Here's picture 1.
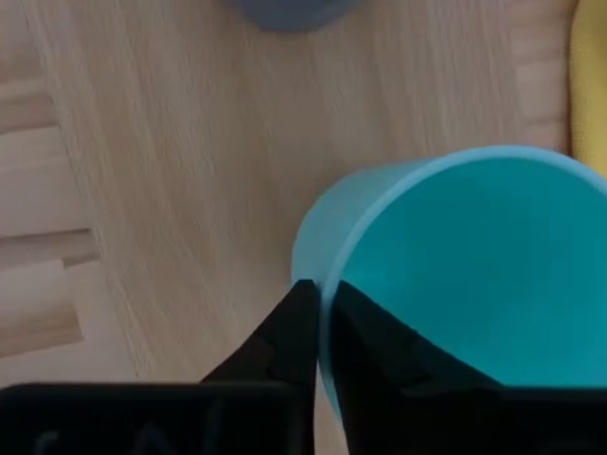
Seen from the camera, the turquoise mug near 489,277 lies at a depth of fifteen centimetres.
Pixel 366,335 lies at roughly seven centimetres from the camera.
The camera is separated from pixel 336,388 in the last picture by nine centimetres.
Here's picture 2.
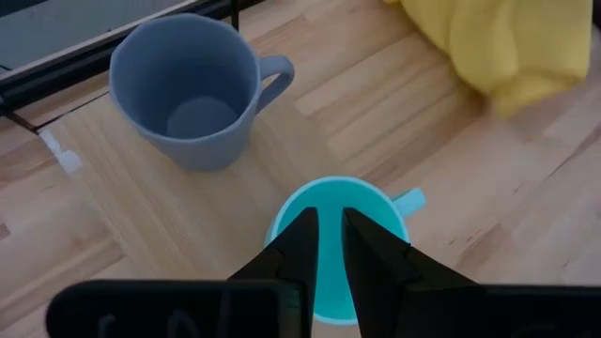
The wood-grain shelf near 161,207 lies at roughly twenty-five centimetres from the camera.
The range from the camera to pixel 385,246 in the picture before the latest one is seventeen centimetres.
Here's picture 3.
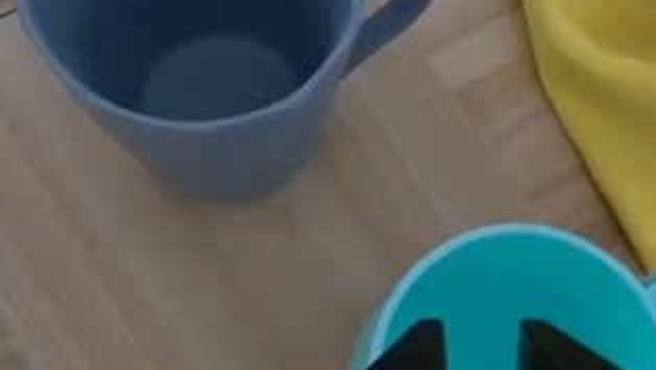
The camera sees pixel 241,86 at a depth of twenty-eight centimetres.
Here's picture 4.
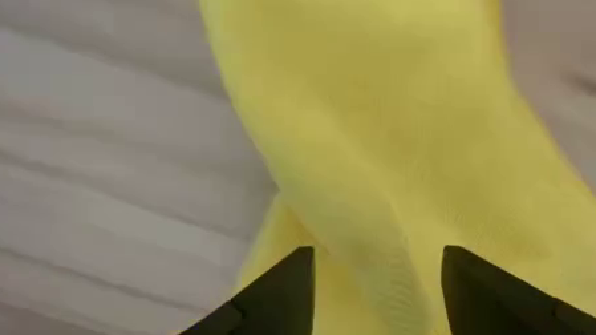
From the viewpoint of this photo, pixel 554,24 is sixteen centimetres away.
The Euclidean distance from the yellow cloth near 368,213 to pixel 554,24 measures ten centimetres.
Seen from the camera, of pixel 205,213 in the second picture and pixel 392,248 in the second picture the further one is pixel 205,213 in the second picture.
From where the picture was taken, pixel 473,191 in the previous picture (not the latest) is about twenty-eight centimetres away.
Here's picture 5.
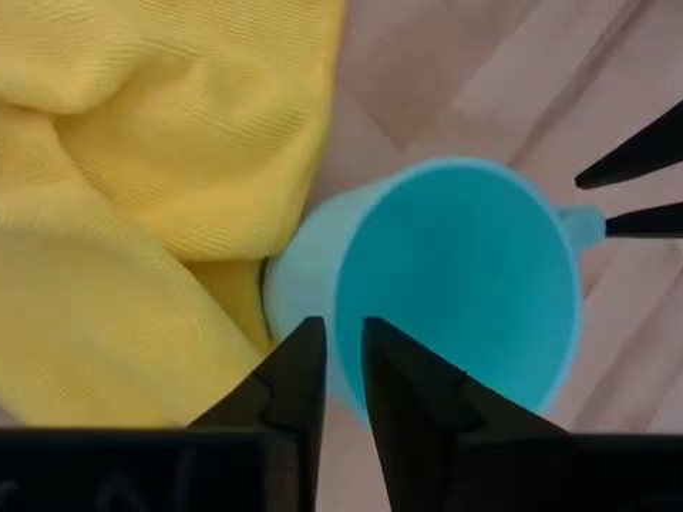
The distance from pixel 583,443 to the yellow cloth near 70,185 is fourteen centimetres.
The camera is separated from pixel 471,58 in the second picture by thirty-seven centimetres.
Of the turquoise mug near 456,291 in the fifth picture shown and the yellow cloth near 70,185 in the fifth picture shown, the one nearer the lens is the yellow cloth.
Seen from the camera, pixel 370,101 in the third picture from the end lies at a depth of twenty-nine centimetres.
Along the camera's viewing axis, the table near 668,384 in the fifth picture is thirty-one centimetres out.
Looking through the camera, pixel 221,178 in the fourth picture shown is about eighteen centimetres away.
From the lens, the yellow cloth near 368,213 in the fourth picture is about sixteen centimetres away.
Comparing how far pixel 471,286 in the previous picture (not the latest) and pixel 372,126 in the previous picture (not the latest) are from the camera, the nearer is pixel 471,286 in the previous picture (not the latest).
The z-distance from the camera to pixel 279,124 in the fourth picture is seventeen centimetres.
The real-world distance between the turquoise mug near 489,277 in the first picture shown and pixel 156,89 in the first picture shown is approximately fifteen centimetres.
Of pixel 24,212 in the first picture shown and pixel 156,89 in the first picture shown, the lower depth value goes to pixel 156,89 in the first picture shown.
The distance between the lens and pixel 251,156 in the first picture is eighteen centimetres.
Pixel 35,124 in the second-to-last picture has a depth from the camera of nineteen centimetres.
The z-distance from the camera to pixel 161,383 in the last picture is fifteen centimetres.
